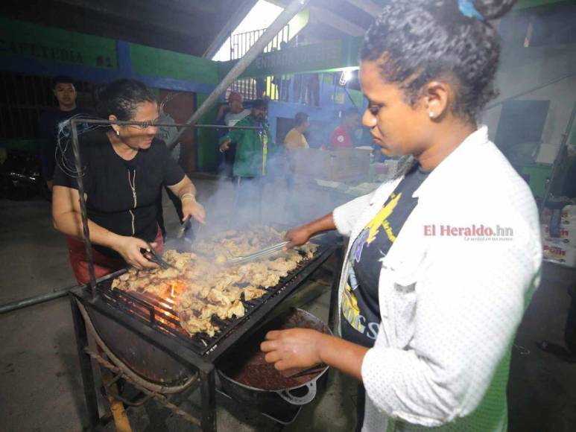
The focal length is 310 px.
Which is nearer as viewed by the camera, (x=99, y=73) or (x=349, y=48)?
(x=349, y=48)

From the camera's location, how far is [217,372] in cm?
218

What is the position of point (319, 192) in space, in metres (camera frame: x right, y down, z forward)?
(0.54, -0.41, 5.39)

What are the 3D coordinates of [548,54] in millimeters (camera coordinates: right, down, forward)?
(5477, -3414, 6539)

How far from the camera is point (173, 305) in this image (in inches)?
73.9

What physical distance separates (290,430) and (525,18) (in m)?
7.81

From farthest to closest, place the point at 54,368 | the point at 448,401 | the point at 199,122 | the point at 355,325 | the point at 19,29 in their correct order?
the point at 199,122 → the point at 19,29 → the point at 54,368 → the point at 355,325 → the point at 448,401

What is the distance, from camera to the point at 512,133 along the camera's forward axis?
301 inches

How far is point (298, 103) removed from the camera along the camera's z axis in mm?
14695

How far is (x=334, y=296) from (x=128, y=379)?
7.19 ft

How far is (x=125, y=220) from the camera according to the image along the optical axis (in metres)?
2.61

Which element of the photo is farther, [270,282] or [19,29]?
[19,29]

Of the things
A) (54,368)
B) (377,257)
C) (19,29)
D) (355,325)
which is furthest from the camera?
(19,29)

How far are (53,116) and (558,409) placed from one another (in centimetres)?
709

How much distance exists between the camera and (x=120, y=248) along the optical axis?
204 cm

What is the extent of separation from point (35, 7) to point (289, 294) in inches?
529

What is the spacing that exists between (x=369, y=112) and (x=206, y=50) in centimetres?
1595

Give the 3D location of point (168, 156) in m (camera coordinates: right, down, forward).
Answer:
(-1.14, -0.57, 2.96)

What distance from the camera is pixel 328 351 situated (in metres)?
1.13

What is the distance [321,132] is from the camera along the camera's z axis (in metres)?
14.8

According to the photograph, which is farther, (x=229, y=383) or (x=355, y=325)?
(x=229, y=383)

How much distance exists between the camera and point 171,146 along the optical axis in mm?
3760

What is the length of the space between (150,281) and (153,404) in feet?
5.16
